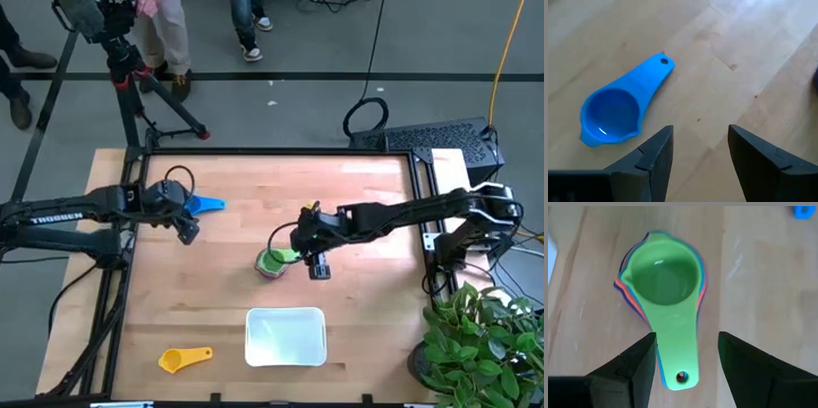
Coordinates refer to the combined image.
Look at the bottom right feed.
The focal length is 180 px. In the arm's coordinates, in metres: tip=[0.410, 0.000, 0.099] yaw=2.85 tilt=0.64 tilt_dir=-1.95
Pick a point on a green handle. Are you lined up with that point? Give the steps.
Green handle: pixel (679, 357)
Going straight down, the gripper lands at: (678, 344)
Gap right in the image: about 0.001 m
Gap up in the image: about -0.011 m
Image right, in the arm's axes = (cos(yaw), sin(yaw)) = (cos(2.85), sin(2.85)) = (-0.958, 0.287)
Image up, in the arm's axes = (-sin(yaw), cos(yaw)) = (-0.287, -0.958)
Move = gap right * image right + gap up * image up = 0.001 * (-0.958, 0.287) + (-0.011) * (-0.287, -0.958) = (0.002, 0.011) m
Target = tip + move = (0.410, 0.000) + (0.002, 0.011) = (0.412, 0.011) m
Distance to move = sqrt(0.002^2 + 0.011^2) = 0.011 m
Lined up (within 0.02 m)? 0.011 < 0.02, so yes
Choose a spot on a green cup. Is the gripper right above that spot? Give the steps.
Green cup: pixel (663, 279)
Going straight down, the gripper lands at: (678, 344)
Gap right in the image: about -0.013 m
Gap up in the image: about 0.064 m
Image right, in the arm's axes = (cos(yaw), sin(yaw)) = (cos(2.85), sin(2.85)) = (-0.958, 0.287)
Image up, in the arm's axes = (-sin(yaw), cos(yaw)) = (-0.287, -0.958)
Move = gap right * image right + gap up * image up = -0.013 * (-0.958, 0.287) + 0.064 * (-0.287, -0.958) = (-0.006, -0.065) m
Target = tip + move = (0.410, 0.000) + (-0.006, -0.065) = (0.404, -0.065) m
Distance to move = sqrt((-0.006)^2 + (-0.065)^2) = 0.065 m
Lined up (within 0.02 m)? 0.065 >= 0.02, so no
